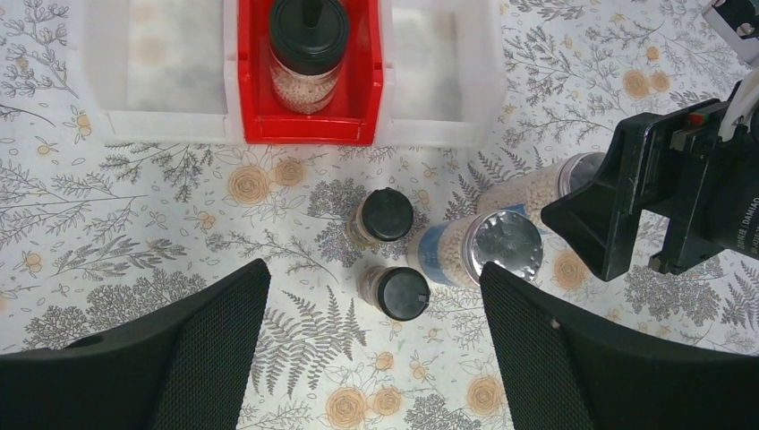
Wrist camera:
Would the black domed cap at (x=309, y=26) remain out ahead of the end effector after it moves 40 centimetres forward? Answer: No.
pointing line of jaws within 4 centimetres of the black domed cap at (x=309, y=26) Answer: No.
